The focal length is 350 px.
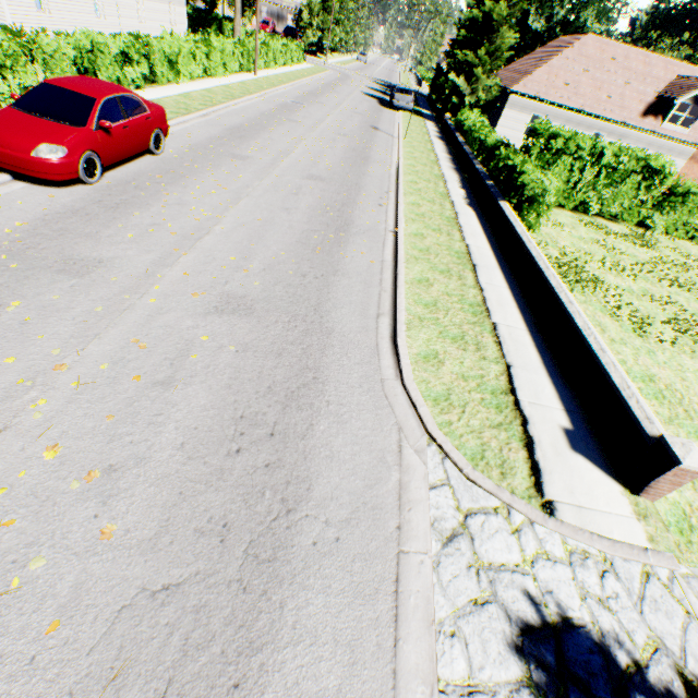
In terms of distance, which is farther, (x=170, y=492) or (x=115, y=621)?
(x=170, y=492)

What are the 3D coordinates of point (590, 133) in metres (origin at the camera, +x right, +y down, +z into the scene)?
(18.53, -16.52, 26.77)

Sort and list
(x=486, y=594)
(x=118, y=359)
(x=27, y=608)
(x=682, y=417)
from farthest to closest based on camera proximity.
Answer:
(x=682, y=417) > (x=118, y=359) > (x=486, y=594) > (x=27, y=608)

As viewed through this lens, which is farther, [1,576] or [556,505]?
[556,505]

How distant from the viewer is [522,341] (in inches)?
283

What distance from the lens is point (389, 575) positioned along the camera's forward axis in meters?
3.55

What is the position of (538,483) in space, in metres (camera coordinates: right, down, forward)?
(2.53, 1.80, 4.67)

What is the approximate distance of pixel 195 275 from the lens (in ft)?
21.6

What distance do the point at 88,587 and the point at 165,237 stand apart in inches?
251

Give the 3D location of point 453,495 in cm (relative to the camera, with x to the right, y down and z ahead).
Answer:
(130, 183, 436)

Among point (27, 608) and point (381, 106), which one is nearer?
point (27, 608)

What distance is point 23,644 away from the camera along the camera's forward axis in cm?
266

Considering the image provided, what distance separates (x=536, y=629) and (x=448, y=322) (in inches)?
194

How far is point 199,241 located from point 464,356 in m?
5.95

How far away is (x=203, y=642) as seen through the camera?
2.88m

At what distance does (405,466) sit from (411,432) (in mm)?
563

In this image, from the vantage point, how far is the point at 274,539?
3.56m

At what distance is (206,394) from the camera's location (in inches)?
184

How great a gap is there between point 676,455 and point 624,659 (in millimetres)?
2416

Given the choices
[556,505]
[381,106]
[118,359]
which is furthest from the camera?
[381,106]

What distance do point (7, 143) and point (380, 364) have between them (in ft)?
28.9

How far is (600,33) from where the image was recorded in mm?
33406

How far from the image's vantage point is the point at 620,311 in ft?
31.4
